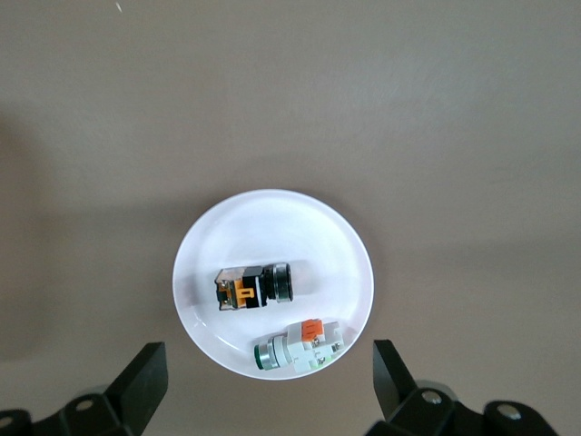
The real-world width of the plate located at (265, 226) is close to 18 centimetres.
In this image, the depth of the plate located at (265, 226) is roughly 33 centimetres.
